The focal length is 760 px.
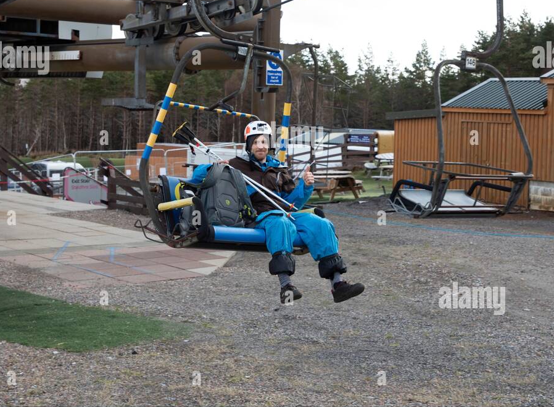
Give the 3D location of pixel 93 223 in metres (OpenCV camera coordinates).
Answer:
(-4.01, 0.43, 16.77)

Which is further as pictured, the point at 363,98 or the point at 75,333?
the point at 363,98

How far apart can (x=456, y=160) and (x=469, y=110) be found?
5.45ft

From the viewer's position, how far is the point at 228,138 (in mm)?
78240

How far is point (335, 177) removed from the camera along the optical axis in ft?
82.1

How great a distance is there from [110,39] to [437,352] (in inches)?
386

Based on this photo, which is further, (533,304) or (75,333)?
(533,304)

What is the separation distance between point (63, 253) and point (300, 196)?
6885 mm

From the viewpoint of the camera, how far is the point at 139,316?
8.76m

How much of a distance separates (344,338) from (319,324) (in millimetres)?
596

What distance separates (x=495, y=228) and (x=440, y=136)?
717 centimetres

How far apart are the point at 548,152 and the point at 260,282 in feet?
45.4

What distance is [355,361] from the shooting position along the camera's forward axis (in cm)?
718

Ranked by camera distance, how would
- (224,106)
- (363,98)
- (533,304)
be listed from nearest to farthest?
(224,106) < (533,304) < (363,98)

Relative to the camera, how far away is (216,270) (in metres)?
11.8

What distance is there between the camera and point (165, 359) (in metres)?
7.07

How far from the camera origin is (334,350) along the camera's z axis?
755 centimetres

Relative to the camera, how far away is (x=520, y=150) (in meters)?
22.2

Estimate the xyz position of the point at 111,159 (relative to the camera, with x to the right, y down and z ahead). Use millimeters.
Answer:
(-5468, -1466, 25306)

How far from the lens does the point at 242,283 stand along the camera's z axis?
10.8 m

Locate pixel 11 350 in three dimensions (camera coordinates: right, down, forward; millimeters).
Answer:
(-2434, 1346, 7099)
